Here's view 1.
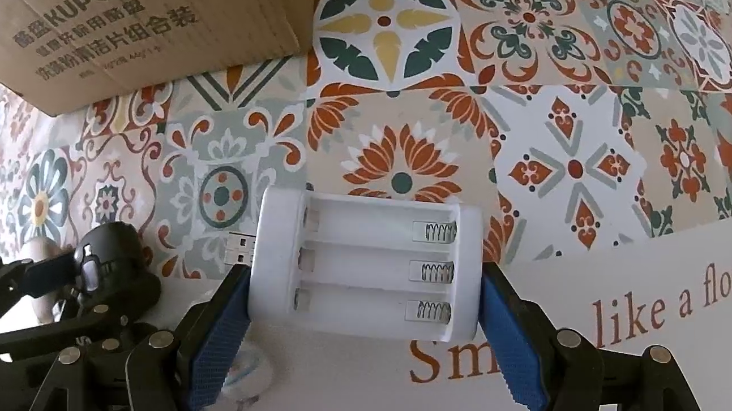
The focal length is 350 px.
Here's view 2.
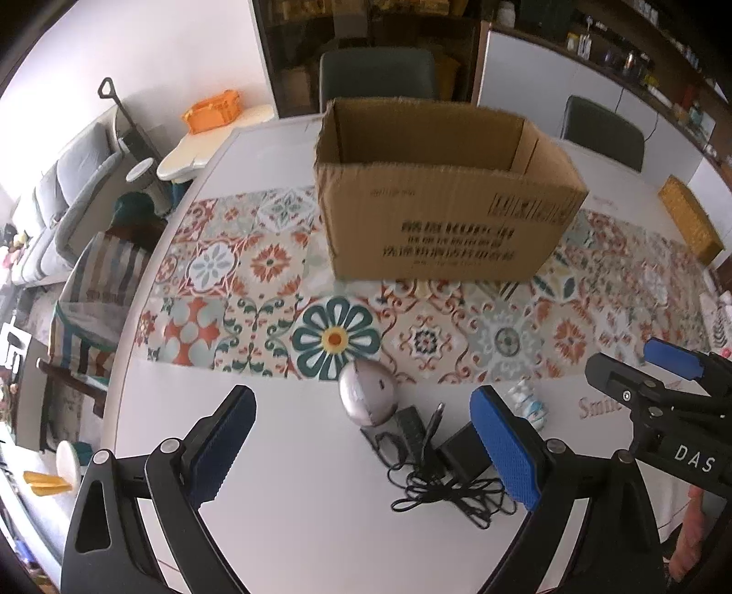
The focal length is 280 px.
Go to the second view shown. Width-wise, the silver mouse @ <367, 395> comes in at 1.9 in.
